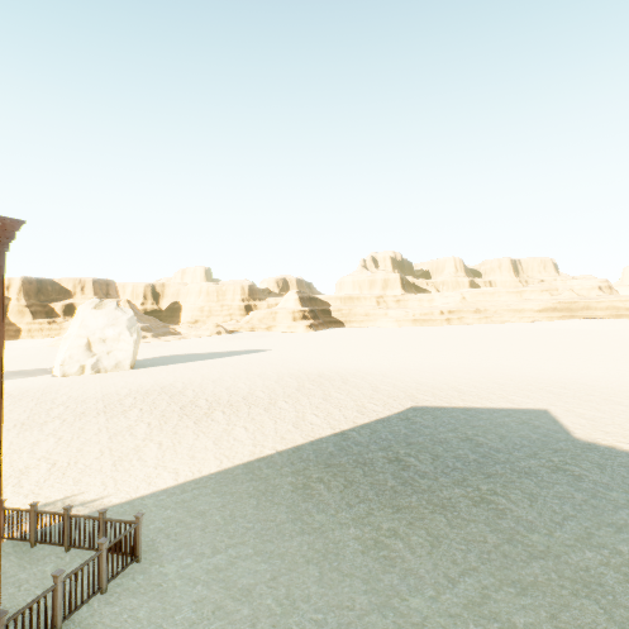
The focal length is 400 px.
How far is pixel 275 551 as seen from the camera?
32.2 feet

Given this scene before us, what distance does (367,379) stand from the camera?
101 feet

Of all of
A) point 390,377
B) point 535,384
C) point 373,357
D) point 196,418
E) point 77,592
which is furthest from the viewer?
point 373,357

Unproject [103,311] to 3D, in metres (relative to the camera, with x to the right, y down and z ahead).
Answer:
(-21.11, -0.36, 41.93)

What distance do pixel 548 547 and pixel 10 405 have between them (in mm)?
30229

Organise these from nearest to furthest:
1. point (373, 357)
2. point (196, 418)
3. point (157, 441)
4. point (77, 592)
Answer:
point (77, 592) → point (157, 441) → point (196, 418) → point (373, 357)

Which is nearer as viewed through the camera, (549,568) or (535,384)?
(549,568)

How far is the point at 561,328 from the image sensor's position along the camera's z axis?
71357mm

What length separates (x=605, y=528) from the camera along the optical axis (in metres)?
9.85

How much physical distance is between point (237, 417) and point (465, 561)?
14.6 meters

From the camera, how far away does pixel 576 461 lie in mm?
13805

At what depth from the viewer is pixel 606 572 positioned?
8340mm

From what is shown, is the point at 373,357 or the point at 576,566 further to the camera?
the point at 373,357

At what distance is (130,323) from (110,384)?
1078 centimetres

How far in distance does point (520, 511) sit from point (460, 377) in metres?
19.5

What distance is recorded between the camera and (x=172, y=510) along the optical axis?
39.6 feet

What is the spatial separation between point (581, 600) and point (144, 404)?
23.6 meters

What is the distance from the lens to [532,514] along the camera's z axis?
10674 millimetres

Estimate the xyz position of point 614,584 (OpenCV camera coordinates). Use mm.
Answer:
(5826, 5198, 8016)

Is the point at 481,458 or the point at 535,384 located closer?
the point at 481,458

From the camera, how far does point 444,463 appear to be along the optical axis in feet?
46.7

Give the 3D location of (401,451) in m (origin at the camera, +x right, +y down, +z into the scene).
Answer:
(3.34, 5.13, 15.63)

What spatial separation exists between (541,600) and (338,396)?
17.8 metres
